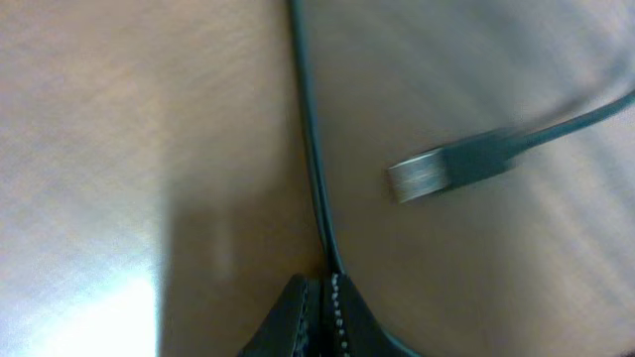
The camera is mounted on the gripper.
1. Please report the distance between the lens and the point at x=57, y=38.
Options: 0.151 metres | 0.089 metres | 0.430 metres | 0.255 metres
0.089 metres
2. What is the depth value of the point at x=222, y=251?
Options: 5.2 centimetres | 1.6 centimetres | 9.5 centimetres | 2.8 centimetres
9.5 centimetres
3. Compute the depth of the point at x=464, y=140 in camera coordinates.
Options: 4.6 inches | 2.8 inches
4.6 inches
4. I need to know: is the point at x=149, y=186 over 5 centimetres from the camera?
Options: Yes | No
Yes
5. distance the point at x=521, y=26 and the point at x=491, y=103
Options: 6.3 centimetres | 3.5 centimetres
3.5 centimetres
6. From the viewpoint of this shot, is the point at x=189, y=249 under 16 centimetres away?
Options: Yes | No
Yes
